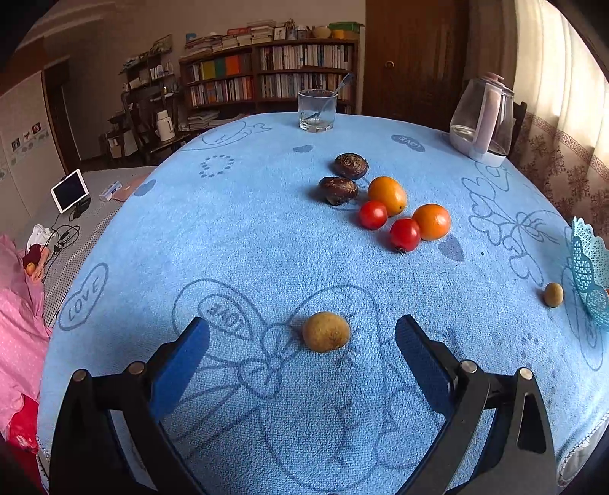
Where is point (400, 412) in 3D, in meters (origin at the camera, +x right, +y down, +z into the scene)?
(0.057, 0.093, 0.102)

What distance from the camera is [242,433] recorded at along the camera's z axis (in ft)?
0.313

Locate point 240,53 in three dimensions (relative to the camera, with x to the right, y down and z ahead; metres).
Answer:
(-0.516, -1.650, 1.391)

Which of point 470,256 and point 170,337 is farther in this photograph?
point 470,256

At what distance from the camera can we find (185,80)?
1616 millimetres

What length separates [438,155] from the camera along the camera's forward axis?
0.342 m

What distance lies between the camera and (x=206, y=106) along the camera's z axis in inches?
70.47

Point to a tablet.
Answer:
[69, 190]

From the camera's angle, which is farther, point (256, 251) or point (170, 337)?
point (256, 251)

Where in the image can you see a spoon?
[347, 80]

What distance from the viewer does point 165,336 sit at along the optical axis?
13.3 centimetres

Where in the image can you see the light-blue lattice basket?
(589, 266)

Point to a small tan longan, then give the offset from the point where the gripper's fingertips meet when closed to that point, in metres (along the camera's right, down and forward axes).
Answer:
[326, 331], offset (0.013, 0.010, -0.007)

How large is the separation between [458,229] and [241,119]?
46.7 centimetres

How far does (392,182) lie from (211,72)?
2264 millimetres

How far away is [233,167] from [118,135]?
128.41 inches

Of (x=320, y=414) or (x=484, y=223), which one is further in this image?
(x=484, y=223)

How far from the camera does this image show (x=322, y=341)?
0.123 m

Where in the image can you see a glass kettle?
[483, 118]

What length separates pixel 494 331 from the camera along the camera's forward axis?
133 mm

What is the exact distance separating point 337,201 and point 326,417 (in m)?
0.190

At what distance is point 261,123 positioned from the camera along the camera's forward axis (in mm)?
429
